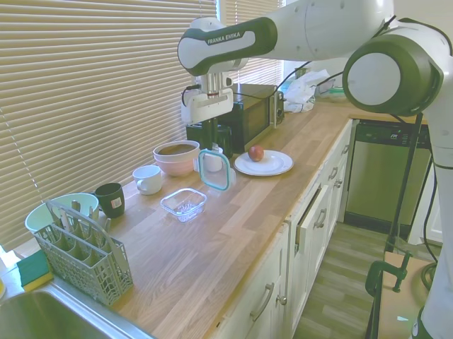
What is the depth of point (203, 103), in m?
0.763
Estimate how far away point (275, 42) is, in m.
0.496
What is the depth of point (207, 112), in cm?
77.9
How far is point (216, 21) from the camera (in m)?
0.690
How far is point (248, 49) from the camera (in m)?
0.518
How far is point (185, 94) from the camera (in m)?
0.717
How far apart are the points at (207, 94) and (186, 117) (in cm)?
9.3
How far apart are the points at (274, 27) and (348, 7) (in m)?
0.121
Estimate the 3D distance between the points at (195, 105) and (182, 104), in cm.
3.2
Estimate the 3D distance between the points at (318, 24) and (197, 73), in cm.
28.0
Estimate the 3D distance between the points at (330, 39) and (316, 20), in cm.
4.0
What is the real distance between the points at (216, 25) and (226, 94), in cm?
20.4
